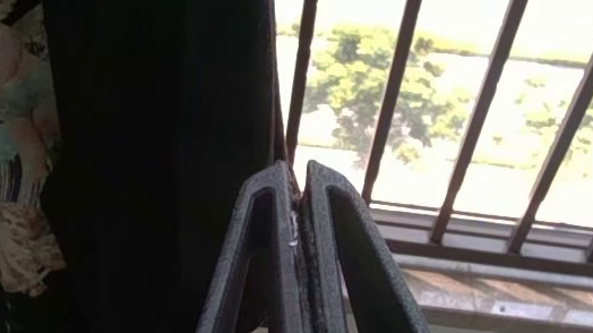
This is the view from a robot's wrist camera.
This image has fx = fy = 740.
- camera-to-pixel column 385, row 196 distance: 1204 mm
- distance camera to pixel column 577, row 122: 1052 mm
- straight-line distance pixel column 318, row 48 to pixel column 336, row 95: 84 mm
- pixel column 336, row 95 range from camera: 1074 mm
- distance from camera to pixel column 464, row 327: 1192 mm
- measured depth of pixel column 549, row 97: 1066 mm
